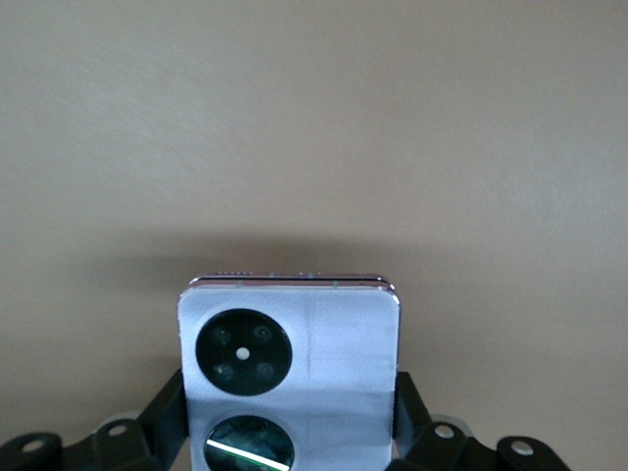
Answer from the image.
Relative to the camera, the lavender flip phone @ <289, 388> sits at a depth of 12.7 cm.
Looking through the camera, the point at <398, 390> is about 13.5 cm away.
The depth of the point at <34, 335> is 18.5 cm.
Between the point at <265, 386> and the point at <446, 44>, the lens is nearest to the point at <265, 386>.
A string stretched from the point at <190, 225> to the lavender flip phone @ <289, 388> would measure 9.9 cm.
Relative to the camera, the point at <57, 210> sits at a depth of 17.8 cm.
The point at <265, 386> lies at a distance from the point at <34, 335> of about 13.5 cm.
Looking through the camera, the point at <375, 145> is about 19.9 cm away.
